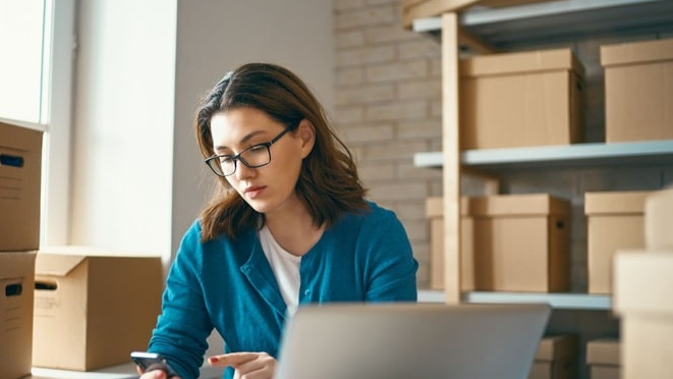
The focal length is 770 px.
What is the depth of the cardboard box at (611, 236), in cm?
214.8
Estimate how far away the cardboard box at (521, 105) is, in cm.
225.8
